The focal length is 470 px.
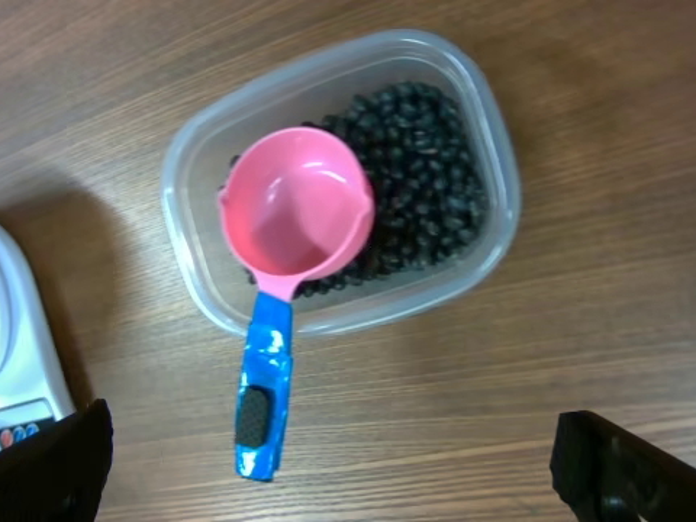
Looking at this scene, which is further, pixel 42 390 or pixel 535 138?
pixel 42 390

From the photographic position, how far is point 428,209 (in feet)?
0.755

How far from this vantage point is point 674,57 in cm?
23.0

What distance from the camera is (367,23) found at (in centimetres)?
26.9

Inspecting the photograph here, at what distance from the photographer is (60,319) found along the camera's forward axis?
0.353 m

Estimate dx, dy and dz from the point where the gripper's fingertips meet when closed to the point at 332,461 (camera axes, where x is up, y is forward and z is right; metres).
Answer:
(-0.095, 0.207, -0.008)

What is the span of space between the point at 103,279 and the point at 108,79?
0.141m

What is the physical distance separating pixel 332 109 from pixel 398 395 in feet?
0.556

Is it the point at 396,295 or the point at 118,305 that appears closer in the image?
the point at 396,295

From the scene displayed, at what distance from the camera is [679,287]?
0.239 metres

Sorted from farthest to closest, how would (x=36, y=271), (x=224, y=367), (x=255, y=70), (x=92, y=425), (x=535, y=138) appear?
(x=36, y=271), (x=224, y=367), (x=255, y=70), (x=535, y=138), (x=92, y=425)

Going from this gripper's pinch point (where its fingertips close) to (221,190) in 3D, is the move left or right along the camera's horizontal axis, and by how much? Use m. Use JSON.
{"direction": "left", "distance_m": 0.065}

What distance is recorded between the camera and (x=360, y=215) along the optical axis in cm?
21.1

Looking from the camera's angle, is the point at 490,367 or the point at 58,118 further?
the point at 58,118

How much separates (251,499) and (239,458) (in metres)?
0.137

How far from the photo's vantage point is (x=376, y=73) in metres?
0.214

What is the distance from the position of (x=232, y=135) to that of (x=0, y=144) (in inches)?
9.64

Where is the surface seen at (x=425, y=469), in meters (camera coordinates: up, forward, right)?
(-0.126, 0.286, 0.047)

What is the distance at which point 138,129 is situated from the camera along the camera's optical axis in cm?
31.8

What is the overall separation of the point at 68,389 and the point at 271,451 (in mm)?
236

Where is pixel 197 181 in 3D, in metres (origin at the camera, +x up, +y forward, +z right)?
(0.040, 0.238, -0.076)

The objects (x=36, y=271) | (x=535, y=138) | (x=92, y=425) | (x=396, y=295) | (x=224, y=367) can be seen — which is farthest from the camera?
(x=36, y=271)

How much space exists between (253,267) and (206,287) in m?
0.030

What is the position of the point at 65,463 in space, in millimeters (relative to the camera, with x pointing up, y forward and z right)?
(-34, 78, -48)

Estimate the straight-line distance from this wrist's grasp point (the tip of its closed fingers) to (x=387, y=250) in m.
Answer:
0.152

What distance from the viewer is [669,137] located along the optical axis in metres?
0.234

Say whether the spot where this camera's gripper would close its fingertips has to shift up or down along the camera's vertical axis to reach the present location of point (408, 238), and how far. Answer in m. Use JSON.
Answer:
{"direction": "up", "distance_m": 0.046}
